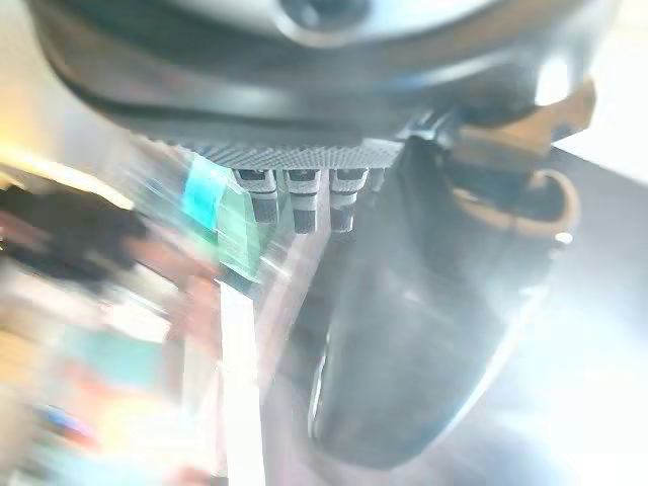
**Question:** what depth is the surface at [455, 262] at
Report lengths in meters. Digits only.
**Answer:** 0.176

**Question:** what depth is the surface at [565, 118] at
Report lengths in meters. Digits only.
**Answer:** 0.054

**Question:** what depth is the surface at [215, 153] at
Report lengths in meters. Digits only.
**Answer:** 0.080

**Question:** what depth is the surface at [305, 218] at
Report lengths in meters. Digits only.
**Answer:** 0.162

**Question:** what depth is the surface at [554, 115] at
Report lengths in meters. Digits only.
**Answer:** 0.062

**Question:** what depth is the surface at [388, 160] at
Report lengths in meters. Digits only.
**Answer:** 0.080

